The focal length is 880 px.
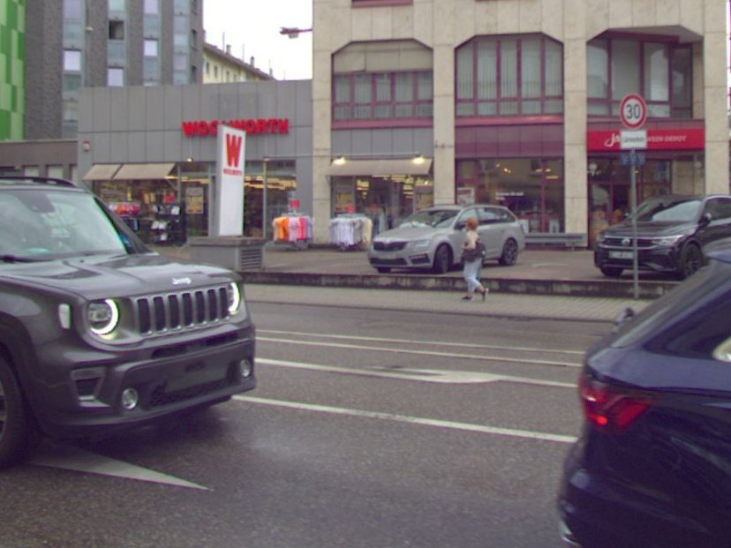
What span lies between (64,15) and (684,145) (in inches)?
1284

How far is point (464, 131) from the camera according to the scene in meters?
28.6

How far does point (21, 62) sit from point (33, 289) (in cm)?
4242

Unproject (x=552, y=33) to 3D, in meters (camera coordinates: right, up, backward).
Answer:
(6.02, 7.49, -27.65)

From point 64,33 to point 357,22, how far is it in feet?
72.7

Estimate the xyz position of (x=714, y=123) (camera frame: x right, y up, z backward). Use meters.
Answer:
(10.74, 4.46, -26.50)

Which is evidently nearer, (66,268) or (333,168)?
(66,268)

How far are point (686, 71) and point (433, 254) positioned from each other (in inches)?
763

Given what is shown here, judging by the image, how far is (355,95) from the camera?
98.5 ft

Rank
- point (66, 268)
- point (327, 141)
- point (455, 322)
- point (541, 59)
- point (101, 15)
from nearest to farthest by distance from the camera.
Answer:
point (66, 268) < point (455, 322) < point (541, 59) < point (327, 141) < point (101, 15)

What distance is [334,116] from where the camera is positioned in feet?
98.9

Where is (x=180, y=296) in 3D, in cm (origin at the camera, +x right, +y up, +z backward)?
(-111, -13, -536)

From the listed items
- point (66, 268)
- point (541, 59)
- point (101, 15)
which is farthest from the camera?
point (101, 15)

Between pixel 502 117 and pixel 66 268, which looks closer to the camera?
pixel 66 268

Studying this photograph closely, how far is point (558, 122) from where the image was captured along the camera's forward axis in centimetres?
2788

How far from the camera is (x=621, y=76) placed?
1138 inches

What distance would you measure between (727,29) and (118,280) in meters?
25.7

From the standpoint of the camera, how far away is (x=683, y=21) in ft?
87.2

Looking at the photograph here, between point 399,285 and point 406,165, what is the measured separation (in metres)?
12.0

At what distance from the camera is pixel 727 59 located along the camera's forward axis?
26447 mm

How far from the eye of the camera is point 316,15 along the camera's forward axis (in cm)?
2963

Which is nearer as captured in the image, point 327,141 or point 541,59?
point 541,59

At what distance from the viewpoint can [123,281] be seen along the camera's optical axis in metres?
5.22
